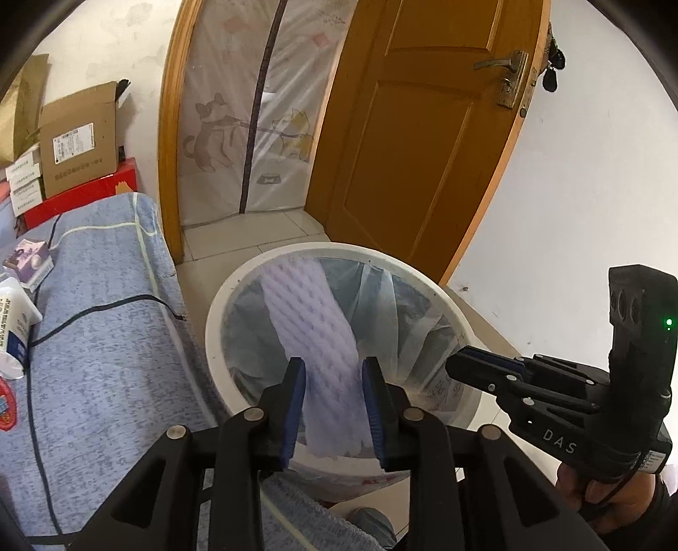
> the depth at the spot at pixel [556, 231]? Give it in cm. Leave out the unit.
66.5
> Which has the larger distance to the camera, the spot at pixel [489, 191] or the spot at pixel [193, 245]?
spot at pixel [193, 245]
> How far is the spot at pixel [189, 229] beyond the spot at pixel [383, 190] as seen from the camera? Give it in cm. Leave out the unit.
25.5
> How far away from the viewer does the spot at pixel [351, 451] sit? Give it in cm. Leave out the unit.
13.0
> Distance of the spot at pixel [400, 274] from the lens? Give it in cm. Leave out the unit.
29.5
